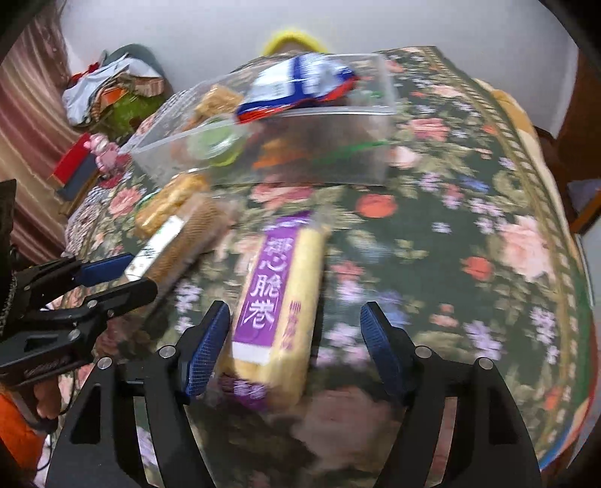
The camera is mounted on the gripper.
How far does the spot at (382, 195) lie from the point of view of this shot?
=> Roughly 16.2 cm
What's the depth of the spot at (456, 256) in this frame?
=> Roughly 12.4 cm
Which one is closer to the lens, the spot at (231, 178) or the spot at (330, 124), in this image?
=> The spot at (330, 124)
